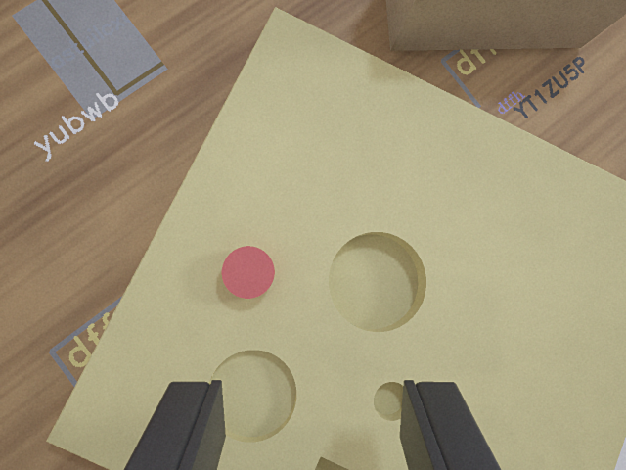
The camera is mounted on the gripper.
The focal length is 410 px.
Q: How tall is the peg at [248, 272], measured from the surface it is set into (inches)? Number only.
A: 0.3
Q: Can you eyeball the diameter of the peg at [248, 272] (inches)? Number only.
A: 0.6
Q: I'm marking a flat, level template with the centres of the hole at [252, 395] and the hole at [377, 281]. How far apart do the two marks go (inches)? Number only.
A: 2.1
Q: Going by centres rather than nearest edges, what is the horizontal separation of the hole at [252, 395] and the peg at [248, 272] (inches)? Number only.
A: 1.5
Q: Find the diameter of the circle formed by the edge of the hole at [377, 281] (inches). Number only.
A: 1.3
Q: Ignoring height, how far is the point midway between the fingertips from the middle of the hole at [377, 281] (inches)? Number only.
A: 1.5
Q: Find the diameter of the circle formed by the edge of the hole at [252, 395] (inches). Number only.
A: 1.1
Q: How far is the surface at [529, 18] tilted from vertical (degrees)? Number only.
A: 0
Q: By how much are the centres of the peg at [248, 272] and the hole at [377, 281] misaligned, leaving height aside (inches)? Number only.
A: 1.7
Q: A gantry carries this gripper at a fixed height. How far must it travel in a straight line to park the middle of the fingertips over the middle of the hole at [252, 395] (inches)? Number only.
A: 0.7
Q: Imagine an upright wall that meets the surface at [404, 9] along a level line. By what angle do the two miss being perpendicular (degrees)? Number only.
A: 90
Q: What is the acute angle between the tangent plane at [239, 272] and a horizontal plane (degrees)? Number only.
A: 0
